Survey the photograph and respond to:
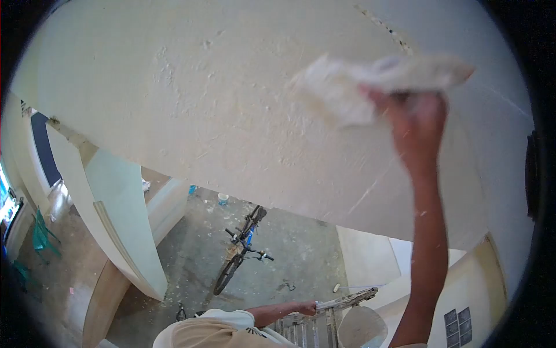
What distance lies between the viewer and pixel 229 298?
187.1 centimetres

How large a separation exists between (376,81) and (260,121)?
172 mm

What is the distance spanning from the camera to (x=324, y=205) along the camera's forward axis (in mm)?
359

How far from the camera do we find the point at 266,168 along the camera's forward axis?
30.4cm

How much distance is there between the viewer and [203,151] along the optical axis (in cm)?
28.3

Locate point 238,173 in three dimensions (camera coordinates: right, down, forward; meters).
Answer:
(-0.053, -0.004, 0.312)

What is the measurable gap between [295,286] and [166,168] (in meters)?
2.876

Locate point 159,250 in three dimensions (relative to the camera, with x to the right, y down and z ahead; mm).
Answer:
(-1543, 1059, 2021)

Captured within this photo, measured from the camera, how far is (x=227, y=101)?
0.235 m

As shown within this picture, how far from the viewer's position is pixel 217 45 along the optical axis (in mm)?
184

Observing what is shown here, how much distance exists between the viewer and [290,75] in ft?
0.690

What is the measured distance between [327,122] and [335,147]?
51 mm

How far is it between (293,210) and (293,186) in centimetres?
6.4

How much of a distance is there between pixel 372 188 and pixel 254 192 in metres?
0.247

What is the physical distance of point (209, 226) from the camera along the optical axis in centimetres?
263.6

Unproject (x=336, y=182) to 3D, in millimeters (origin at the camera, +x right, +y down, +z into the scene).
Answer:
(131, 13, 322)

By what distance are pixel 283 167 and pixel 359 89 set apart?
0.187m

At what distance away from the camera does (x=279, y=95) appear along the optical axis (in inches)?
9.01
